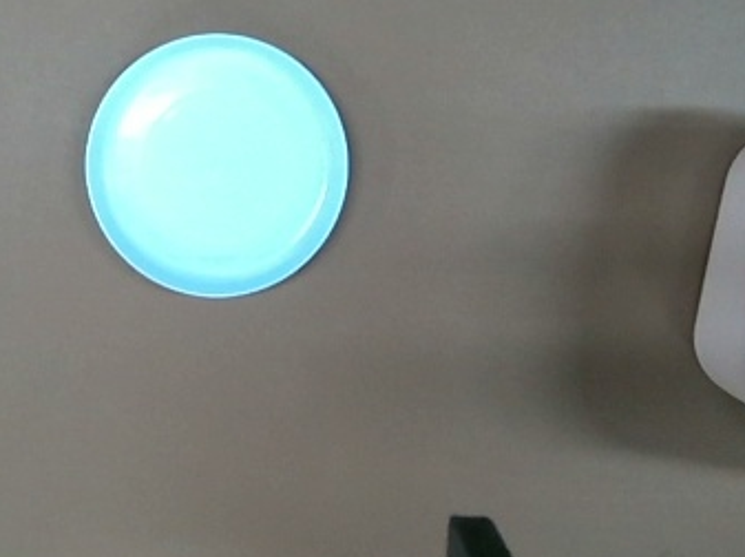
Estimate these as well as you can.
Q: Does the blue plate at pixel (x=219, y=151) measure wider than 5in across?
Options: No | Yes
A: Yes
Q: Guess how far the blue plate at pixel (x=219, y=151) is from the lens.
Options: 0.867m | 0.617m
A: 0.617m
